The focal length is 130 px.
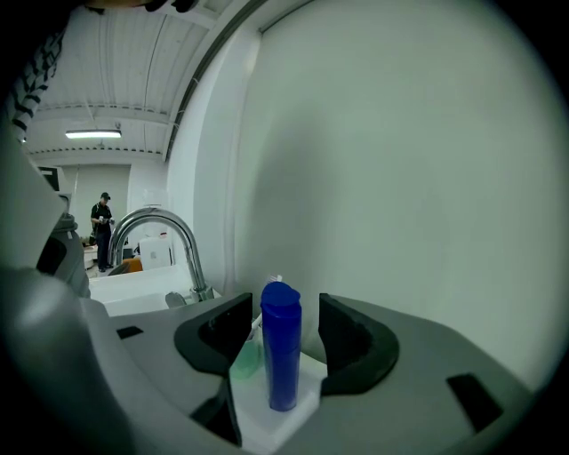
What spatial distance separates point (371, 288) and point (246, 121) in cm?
70.6

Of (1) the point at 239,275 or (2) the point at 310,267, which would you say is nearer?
(2) the point at 310,267

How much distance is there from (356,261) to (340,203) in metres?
0.119

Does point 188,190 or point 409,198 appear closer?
point 409,198

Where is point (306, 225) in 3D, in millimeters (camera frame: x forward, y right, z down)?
(310, 48, -8)

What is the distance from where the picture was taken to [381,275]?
0.685 ft

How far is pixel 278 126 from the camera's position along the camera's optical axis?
0.355 m

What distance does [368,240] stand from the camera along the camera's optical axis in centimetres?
22.5

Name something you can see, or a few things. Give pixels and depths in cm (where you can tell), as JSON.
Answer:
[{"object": "blue bottle", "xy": [281, 347]}, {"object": "chrome tap", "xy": [189, 244], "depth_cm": 20.4}]

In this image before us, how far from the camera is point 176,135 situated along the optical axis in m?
1.614

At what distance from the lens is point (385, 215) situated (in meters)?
0.204

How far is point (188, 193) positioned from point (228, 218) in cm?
19.1

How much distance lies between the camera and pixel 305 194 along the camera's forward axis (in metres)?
0.307

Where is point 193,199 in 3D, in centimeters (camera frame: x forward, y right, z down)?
(41.2, -32.3, -10.2)

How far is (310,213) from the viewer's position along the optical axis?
0.987 feet

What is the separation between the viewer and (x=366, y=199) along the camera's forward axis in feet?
0.732

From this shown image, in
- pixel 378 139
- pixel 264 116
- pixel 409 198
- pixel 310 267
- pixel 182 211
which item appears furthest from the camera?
pixel 182 211

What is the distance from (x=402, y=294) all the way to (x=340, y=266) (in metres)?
0.131
